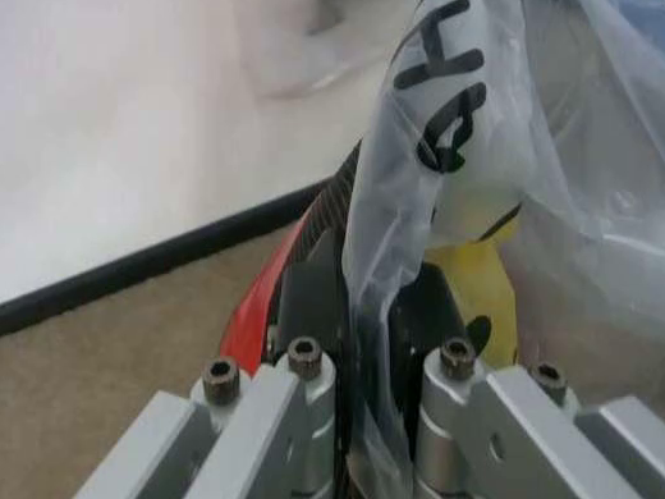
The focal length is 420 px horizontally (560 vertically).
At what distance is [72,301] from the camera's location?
0.55 metres

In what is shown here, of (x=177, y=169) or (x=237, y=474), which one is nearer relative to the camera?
(x=237, y=474)

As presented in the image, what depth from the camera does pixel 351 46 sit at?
0.43 m

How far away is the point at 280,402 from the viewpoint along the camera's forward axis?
0.07 m

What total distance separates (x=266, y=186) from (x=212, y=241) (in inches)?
3.98

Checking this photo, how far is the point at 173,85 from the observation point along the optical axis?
0.40m

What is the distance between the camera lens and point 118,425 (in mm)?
505

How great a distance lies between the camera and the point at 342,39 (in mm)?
416

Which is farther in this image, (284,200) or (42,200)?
(284,200)

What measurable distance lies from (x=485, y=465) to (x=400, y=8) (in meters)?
0.42

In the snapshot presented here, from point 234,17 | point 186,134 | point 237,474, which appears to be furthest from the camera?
point 186,134

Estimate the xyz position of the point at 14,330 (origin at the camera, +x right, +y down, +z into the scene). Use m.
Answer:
(-0.425, 0.081, 0.537)

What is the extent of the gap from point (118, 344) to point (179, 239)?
0.13 m

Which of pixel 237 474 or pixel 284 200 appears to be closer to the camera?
pixel 237 474

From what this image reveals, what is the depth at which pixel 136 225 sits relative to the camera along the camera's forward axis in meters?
0.51

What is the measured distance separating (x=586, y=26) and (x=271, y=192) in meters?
0.47

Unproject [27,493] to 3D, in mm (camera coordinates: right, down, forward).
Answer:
(-356, 213, 466)

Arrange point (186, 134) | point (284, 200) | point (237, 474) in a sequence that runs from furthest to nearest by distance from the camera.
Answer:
point (284, 200) → point (186, 134) → point (237, 474)

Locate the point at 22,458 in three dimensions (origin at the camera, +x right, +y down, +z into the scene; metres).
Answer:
(-0.372, 0.188, 0.480)

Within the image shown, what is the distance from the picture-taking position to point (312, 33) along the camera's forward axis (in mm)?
393

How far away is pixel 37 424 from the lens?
19.57 inches

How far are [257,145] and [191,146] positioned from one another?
0.08 m
